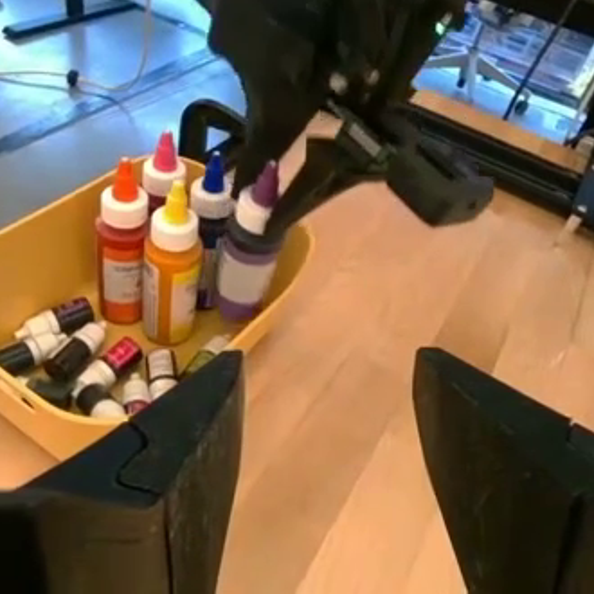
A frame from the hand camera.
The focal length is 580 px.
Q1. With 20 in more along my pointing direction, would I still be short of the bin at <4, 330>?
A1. No.

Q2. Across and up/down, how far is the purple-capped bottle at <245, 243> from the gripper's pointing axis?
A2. Move the gripper 3.2 cm to the left and 4.3 cm down.

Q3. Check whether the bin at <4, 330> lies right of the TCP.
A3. No.

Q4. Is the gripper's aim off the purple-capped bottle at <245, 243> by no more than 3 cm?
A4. No.

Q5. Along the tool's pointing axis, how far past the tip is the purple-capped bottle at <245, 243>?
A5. Roughly 22.8 cm ahead of the tips.

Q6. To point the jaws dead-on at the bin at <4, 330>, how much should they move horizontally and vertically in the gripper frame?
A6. Aligning the claw with the bin at <4, 330> in the gripper's own frame takes 18.3 cm to the left and 10.0 cm down.

